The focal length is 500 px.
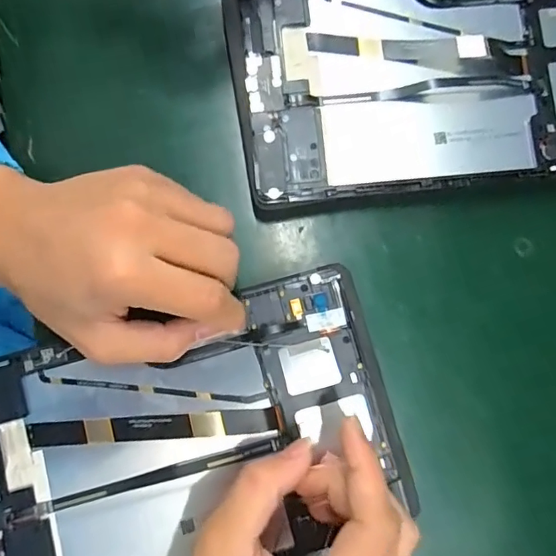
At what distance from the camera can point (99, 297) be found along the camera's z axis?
232mm

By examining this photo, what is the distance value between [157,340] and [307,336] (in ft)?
0.29

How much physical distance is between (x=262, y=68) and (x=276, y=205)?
8.9cm

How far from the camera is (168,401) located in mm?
294

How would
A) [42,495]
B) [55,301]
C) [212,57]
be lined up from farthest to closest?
1. [212,57]
2. [42,495]
3. [55,301]

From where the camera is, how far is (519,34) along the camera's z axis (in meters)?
0.32

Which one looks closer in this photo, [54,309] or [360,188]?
[54,309]

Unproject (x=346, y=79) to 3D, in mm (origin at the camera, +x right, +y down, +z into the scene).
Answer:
(44, -127, 314)

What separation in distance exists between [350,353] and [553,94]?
0.21 m

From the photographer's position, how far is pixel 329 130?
1.016ft

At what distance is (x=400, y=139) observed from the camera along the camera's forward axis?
0.31 metres

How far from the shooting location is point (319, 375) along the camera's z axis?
29.5 centimetres

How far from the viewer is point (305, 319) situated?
299 mm

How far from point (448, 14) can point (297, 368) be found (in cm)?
25.0

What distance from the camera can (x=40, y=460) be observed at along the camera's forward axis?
291 millimetres

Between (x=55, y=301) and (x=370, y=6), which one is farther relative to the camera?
(x=370, y=6)

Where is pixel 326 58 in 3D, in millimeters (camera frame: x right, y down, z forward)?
(31, -143, 318)

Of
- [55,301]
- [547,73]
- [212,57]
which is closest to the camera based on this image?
[55,301]

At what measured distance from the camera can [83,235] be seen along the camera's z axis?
22.9cm

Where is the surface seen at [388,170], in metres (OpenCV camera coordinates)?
(0.069, -0.067, 0.308)

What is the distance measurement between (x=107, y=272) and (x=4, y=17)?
25.1 centimetres

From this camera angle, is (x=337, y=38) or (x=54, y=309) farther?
(x=337, y=38)

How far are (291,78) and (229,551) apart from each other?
26.7 centimetres
